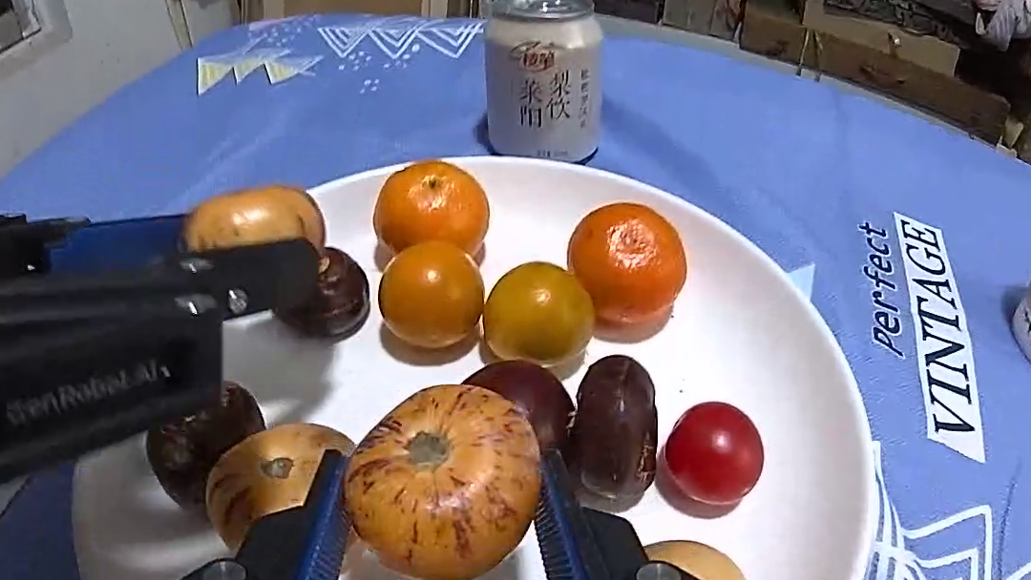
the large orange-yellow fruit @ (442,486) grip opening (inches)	1.6
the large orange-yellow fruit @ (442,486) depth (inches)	4.3
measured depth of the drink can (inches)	10.5
